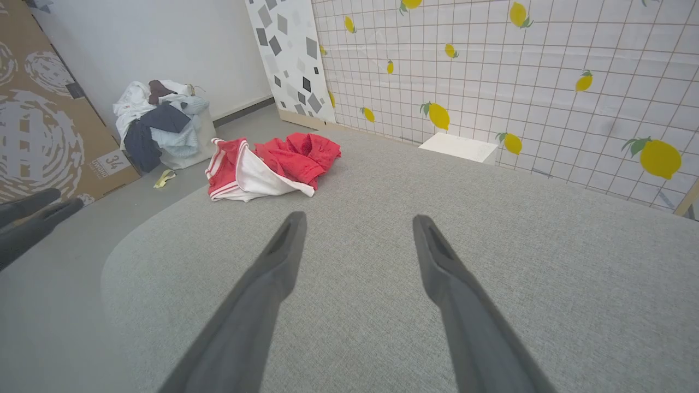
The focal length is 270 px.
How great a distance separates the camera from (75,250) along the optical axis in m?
1.10

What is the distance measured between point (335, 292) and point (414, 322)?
0.08 metres

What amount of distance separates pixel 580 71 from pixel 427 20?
437 millimetres

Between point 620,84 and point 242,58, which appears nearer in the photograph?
point 620,84

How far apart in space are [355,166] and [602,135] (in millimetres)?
677

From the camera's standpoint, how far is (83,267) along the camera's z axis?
99.5 cm

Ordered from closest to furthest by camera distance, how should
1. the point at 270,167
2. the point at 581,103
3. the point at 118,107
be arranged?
the point at 270,167 → the point at 581,103 → the point at 118,107

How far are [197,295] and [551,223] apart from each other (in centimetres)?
40.8

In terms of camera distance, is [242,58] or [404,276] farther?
[242,58]

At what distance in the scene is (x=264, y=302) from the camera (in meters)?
0.07

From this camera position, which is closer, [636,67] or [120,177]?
[636,67]

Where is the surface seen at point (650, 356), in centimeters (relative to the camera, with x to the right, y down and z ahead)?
(21.6, 11.7, 18.2)

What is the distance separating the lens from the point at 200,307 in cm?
29.2

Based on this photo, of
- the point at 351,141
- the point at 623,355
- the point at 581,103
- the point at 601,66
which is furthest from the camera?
the point at 581,103

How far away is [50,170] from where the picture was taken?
1153 mm

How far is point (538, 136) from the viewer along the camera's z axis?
0.78 meters

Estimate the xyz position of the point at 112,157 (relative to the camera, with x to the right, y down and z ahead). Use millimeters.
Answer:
(-1220, -191, 1334)

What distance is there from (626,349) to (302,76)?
4.769 feet

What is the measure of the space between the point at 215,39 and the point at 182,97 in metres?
0.60

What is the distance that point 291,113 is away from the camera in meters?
1.63

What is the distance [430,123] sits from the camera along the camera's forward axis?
100.8 cm

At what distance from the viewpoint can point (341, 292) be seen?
0.27m

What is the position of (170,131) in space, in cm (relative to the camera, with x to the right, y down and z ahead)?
(-86.7, -30.6, 127.5)
